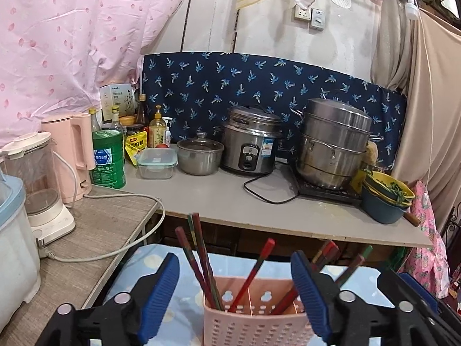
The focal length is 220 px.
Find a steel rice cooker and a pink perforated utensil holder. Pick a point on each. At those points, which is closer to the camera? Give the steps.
Steel rice cooker: pixel (253, 132), depth: about 78.1 cm
Pink perforated utensil holder: pixel (247, 333), depth: about 24.7 cm
Comparison: 24.7 < 78.1
Closer to the camera: pink perforated utensil holder
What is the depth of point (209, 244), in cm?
75.4
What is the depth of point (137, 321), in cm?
7.0
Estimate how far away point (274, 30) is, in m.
0.876
